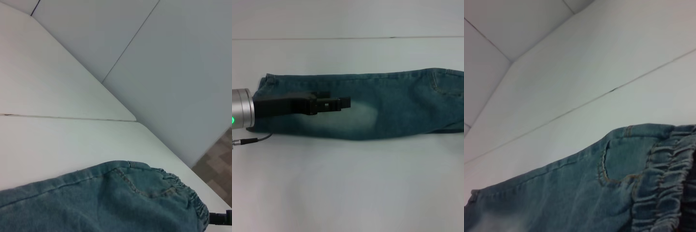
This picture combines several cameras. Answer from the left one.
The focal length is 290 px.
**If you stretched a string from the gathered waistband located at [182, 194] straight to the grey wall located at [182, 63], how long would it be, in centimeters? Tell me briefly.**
My estimate is 48.9 centimetres.

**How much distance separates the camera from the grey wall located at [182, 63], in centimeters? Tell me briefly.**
Somewhere near 84.5 centimetres.

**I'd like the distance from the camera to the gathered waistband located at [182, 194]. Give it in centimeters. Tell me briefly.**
44.6 centimetres.

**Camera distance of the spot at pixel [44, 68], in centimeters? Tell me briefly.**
73.4 centimetres.

